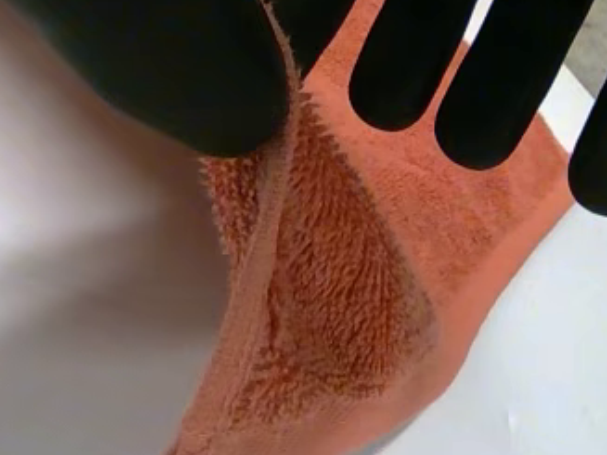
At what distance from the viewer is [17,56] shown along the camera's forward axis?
25.5 centimetres

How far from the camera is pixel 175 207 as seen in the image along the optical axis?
0.840 feet

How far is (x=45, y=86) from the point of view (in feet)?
0.835

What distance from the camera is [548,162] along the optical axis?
0.402m
